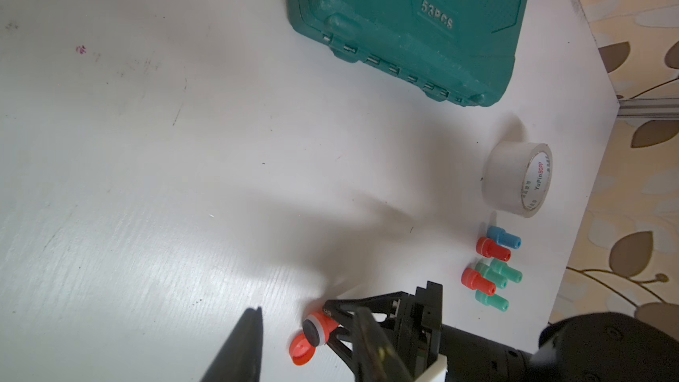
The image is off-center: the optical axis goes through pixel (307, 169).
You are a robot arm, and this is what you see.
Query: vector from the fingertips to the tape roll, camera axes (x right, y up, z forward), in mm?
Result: (279, 61, 254)
